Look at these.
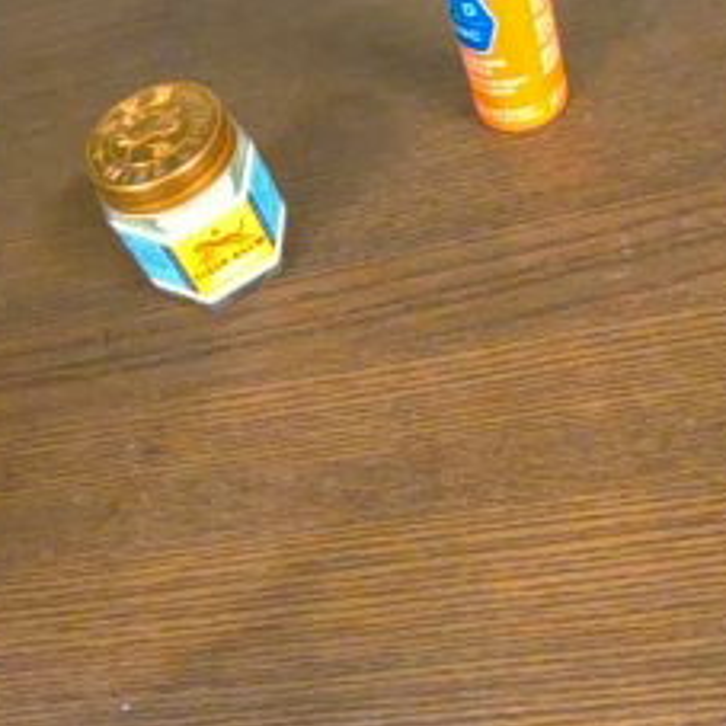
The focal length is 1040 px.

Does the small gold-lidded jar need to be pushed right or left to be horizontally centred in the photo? right
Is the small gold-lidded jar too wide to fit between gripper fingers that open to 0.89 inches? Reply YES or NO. YES.
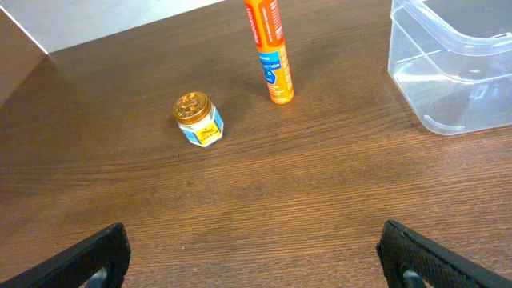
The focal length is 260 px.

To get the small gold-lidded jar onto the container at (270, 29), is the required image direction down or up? up
